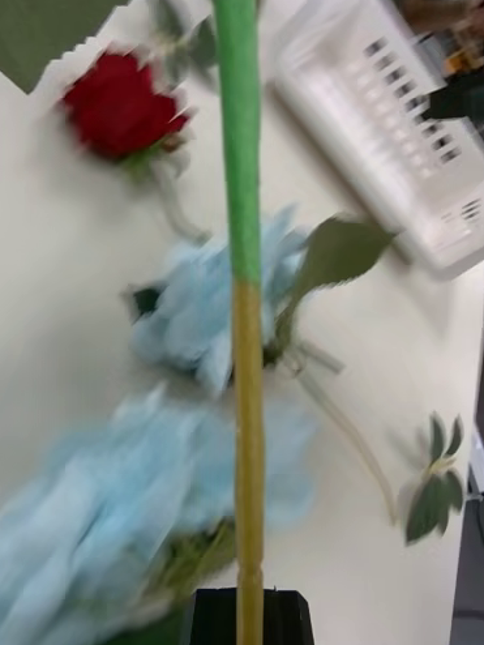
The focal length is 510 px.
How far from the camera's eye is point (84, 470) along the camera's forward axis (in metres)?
0.19

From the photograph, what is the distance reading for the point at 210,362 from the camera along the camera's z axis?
0.929 ft

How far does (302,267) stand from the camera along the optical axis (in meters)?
0.32

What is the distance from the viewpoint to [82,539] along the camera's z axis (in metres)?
0.17

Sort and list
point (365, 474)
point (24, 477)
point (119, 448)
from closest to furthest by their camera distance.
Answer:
point (119, 448) < point (24, 477) < point (365, 474)

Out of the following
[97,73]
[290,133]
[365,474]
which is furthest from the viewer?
[290,133]

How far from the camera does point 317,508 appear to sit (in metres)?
0.38

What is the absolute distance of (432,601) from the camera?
0.42 m

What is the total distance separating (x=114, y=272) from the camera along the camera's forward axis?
344 millimetres

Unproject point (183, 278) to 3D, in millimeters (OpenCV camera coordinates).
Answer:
(-36, -27, 322)

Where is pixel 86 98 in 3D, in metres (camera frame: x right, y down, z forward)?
(-0.101, -0.146, 0.342)

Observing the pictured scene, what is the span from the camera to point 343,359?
48.7 centimetres

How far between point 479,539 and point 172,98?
2215 mm

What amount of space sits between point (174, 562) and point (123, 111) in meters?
0.28

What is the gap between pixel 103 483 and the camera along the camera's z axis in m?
0.18

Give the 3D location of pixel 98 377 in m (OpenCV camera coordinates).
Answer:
(-0.084, 0.033, 0.300)

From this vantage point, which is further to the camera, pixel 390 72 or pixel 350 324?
pixel 390 72

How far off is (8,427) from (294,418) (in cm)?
14.2

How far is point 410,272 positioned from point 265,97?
0.29m

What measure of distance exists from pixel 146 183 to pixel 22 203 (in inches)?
4.38

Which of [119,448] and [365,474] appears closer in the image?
[119,448]

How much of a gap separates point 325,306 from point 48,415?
1.009 feet

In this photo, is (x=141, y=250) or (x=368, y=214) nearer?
(x=141, y=250)
